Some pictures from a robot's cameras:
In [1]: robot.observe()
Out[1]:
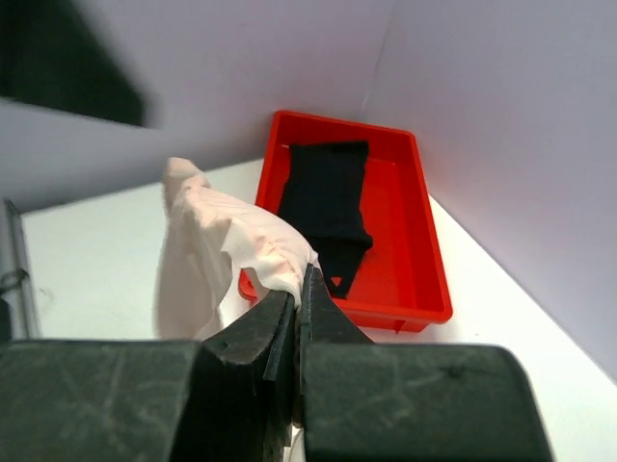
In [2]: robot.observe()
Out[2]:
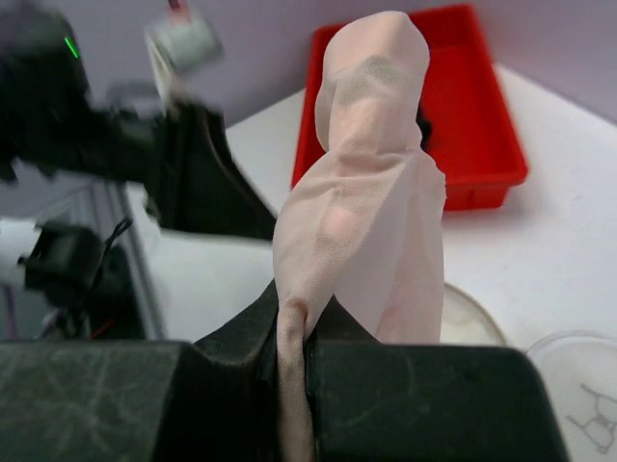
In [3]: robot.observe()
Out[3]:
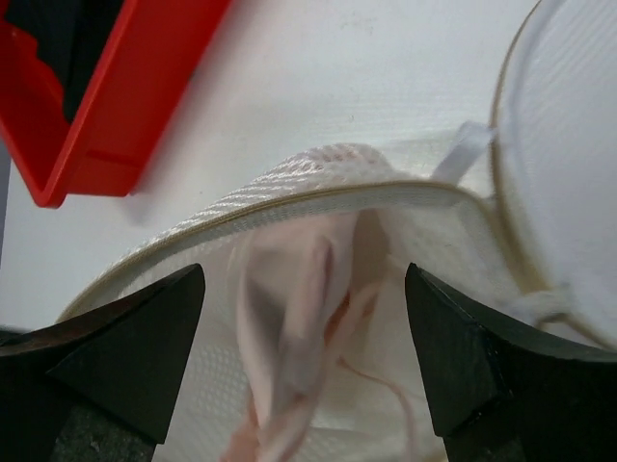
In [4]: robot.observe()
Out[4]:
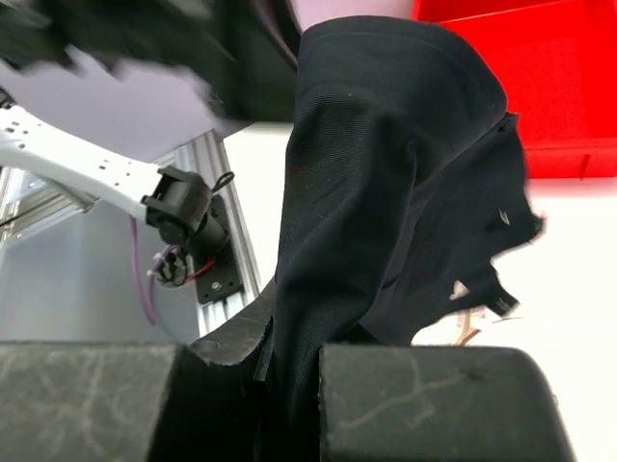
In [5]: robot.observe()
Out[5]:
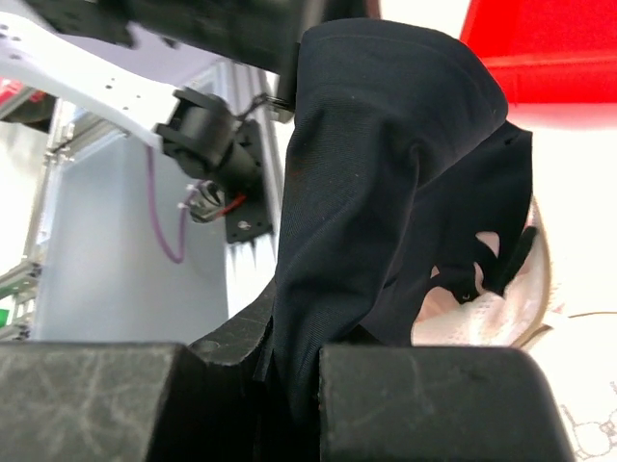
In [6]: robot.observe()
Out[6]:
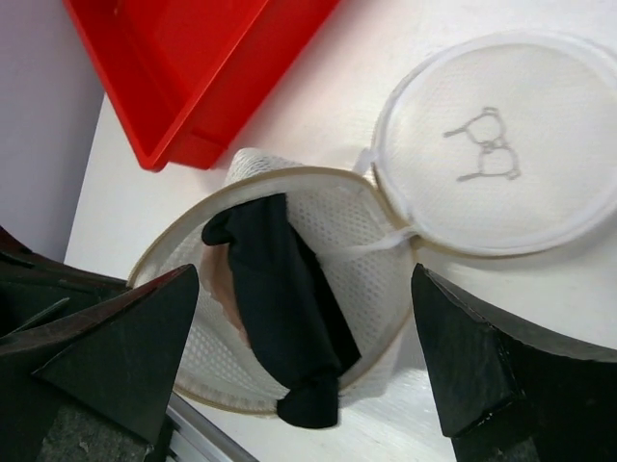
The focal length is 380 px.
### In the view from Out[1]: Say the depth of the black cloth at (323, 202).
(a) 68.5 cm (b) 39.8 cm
a

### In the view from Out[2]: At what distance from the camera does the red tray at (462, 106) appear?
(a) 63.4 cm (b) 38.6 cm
a

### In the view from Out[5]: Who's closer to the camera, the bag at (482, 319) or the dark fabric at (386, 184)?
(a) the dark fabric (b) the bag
a

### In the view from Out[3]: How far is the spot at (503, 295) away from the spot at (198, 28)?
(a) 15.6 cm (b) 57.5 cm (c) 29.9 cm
c

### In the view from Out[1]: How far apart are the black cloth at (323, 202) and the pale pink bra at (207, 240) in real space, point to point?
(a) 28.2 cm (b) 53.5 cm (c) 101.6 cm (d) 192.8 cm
b

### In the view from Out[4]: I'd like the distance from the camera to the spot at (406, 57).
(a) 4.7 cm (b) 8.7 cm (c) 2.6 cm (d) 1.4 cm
b

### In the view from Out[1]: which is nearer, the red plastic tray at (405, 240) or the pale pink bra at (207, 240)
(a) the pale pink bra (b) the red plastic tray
a

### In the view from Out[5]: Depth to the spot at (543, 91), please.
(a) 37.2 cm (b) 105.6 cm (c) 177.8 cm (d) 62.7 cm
a

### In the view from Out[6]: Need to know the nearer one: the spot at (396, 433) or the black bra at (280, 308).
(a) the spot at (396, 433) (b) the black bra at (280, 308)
b

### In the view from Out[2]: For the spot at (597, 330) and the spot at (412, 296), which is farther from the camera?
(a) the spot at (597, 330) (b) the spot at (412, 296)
a

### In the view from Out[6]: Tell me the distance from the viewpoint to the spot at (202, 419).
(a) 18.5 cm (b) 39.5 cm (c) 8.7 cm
b

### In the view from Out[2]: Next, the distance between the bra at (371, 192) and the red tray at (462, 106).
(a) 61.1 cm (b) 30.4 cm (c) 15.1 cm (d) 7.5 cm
a

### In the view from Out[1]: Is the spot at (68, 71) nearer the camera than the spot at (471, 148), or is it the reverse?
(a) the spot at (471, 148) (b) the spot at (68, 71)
b

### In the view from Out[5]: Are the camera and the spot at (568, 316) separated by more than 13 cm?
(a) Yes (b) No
a

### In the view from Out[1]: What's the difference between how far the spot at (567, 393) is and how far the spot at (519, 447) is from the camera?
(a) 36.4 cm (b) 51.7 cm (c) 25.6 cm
b

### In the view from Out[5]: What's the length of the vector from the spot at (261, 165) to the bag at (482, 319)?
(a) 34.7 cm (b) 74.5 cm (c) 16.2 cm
a

